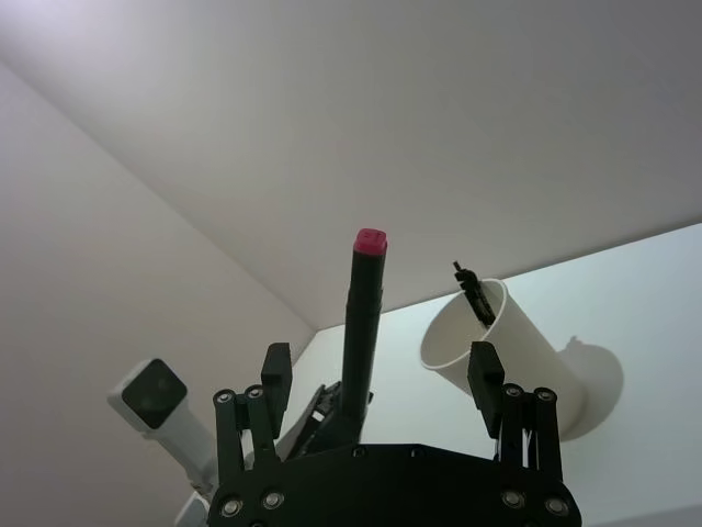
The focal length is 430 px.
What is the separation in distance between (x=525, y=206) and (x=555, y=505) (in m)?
0.415

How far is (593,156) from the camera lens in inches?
15.29

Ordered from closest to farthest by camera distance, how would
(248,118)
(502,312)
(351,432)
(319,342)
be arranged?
(351,432) < (502,312) < (248,118) < (319,342)

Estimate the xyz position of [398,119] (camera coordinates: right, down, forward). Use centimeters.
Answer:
(5.0, -15.9, 47.4)

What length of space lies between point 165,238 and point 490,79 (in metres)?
0.814

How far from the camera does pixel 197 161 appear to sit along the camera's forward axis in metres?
0.787

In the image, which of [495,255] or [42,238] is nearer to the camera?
[495,255]

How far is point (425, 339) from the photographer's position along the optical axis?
36.5 cm

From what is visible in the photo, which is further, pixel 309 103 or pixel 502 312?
pixel 309 103

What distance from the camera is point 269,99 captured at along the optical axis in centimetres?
56.1

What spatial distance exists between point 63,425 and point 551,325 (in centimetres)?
84.6

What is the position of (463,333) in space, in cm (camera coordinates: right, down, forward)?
(9.6, 6.1, 37.4)

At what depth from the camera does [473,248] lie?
0.570 metres

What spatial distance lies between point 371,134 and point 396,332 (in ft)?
1.133

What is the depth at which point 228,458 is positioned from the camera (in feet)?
0.413

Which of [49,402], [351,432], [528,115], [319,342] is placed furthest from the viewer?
[319,342]

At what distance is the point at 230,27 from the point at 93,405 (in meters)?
0.730

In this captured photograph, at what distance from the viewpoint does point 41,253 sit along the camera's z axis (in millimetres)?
833

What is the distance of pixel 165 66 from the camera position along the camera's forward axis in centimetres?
62.5

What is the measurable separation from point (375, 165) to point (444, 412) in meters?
0.306

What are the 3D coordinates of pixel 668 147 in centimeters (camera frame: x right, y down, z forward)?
(25.8, -9.5, 34.9)

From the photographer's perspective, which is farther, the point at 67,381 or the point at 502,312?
the point at 67,381

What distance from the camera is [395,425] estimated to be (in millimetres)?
524
